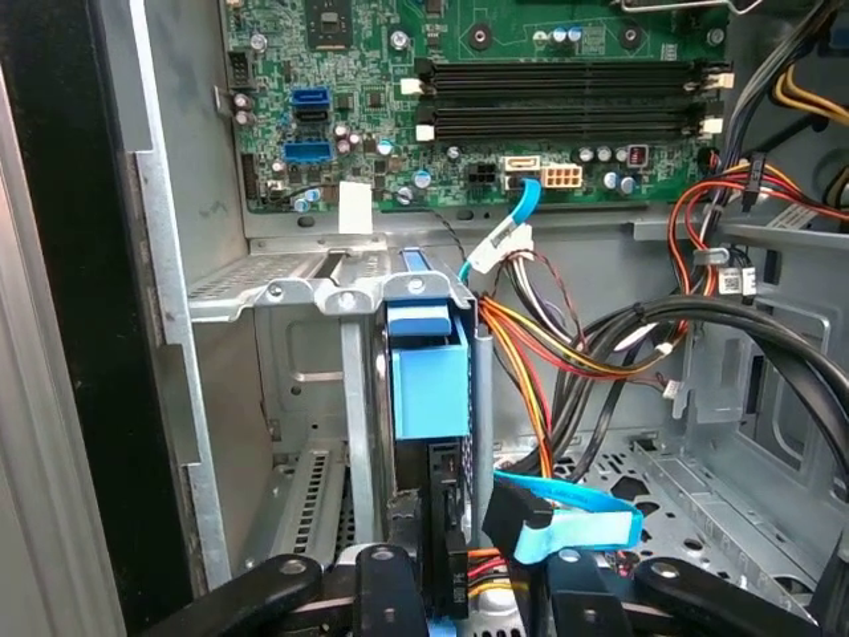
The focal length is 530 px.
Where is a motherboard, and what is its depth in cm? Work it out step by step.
Location: (438, 102)
Opposite edges: (232, 106), (720, 106)
Span in pixels = 720 − 232 = 488 px
True span ≈ 24.1 cm
Depth = focal length × true span ÷ span in pixels = 530 × 24.1 ÷ 488 = 26.2 cm
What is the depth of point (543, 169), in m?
0.268
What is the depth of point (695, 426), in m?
0.315
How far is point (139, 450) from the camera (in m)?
0.129
